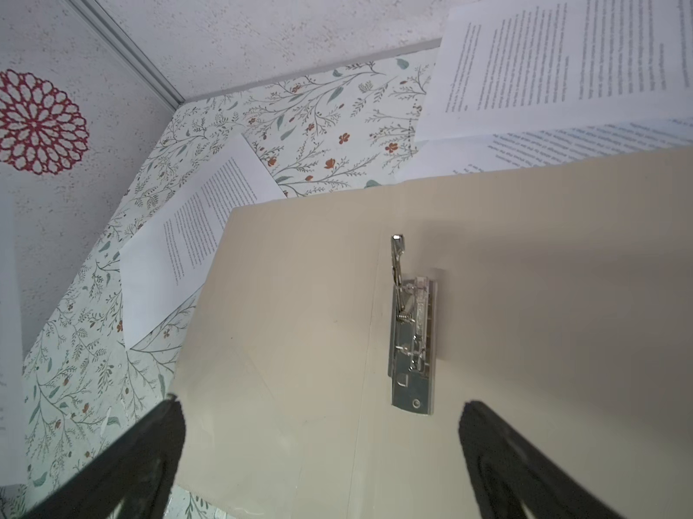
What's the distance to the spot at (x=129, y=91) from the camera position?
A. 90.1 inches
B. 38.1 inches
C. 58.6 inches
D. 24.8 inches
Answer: D
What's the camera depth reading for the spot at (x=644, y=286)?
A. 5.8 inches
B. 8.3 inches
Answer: B
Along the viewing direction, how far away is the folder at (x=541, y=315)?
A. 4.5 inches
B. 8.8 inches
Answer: B
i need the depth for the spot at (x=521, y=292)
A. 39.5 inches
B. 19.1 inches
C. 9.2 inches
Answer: C
